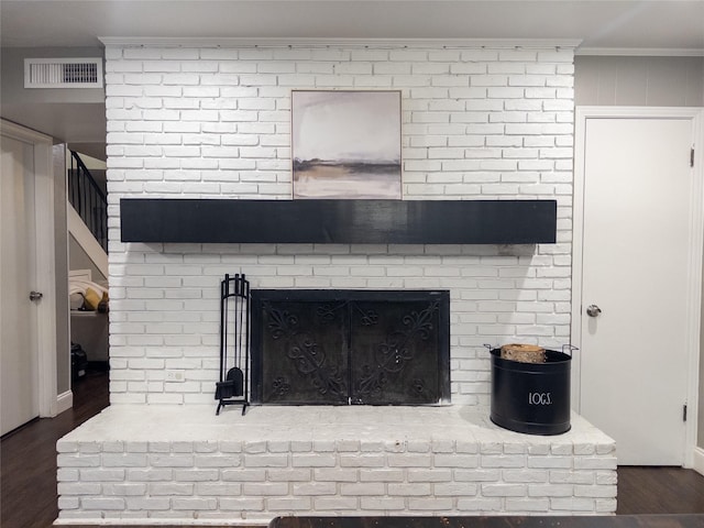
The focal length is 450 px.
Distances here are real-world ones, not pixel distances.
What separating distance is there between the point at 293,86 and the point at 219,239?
101 centimetres

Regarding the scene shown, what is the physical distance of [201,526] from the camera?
2254 mm

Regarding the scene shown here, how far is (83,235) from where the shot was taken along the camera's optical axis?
18.7ft

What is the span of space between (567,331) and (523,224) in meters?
0.74

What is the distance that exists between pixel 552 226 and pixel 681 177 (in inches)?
38.7

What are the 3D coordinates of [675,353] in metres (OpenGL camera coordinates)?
(2.01, -0.56, -2.82)

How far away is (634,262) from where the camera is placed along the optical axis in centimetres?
281

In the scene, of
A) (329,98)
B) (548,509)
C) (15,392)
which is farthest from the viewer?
(15,392)

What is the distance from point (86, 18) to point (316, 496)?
2771 millimetres

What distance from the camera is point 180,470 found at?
7.40 ft

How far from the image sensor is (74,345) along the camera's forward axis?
4.81m

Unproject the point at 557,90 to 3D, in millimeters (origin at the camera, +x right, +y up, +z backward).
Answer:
(1224, 1033, -2705)

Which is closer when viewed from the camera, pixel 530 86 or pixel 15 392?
pixel 530 86

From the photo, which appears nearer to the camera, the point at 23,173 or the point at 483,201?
the point at 483,201

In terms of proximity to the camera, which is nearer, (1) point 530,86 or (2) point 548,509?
(2) point 548,509

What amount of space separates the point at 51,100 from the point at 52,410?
2.38m

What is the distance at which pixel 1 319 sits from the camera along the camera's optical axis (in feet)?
10.6

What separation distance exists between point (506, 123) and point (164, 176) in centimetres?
207

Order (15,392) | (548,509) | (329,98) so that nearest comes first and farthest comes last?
(548,509), (329,98), (15,392)

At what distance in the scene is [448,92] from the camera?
2.71 meters

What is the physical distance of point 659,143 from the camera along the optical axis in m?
2.80

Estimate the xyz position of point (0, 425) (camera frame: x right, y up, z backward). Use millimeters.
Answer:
(-2487, -1140, -3209)

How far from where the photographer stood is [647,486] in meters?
2.61
